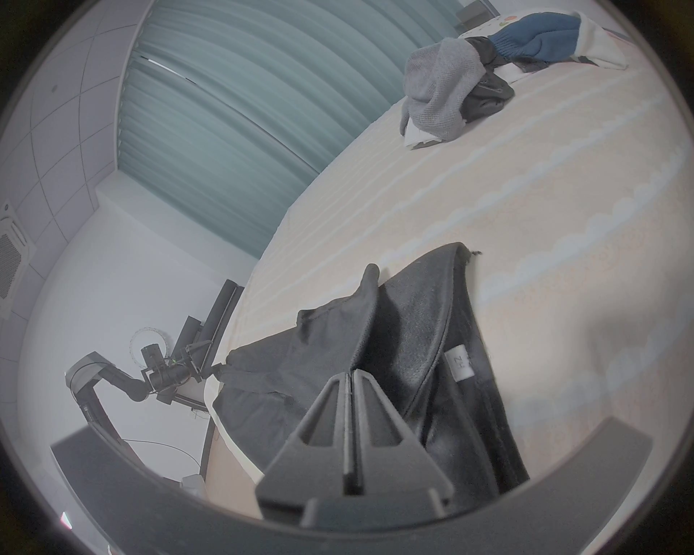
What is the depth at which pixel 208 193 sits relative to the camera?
5.417 feet

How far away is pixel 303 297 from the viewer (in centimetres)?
31.6

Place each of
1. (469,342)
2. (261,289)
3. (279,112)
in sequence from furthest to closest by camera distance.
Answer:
(279,112) > (261,289) > (469,342)

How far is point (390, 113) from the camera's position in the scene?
2.330 feet

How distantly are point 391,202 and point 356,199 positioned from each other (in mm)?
136

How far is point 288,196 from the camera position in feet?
5.669

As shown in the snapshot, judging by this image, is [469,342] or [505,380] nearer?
[505,380]

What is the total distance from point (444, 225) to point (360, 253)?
0.374ft

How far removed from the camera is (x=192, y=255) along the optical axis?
179.5cm

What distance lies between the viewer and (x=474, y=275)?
0.390 ft

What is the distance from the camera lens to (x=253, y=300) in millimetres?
645

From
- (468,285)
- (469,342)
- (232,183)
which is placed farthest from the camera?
(232,183)

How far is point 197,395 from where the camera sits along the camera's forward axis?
1.608 meters

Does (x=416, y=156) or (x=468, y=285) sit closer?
(x=468, y=285)

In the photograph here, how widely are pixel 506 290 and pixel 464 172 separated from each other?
0.147 meters

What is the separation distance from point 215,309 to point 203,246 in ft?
2.554

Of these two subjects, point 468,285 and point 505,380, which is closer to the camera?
point 505,380

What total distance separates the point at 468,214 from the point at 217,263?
2.502 meters

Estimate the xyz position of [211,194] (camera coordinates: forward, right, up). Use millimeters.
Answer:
(1669, -1481, 908)

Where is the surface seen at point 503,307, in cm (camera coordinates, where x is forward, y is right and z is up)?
(9.4, 9.6, -1.8)

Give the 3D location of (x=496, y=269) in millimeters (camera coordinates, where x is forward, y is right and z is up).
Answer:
(107, 102, 6)

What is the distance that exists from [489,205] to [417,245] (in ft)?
0.250

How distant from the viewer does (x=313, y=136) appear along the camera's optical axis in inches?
49.37
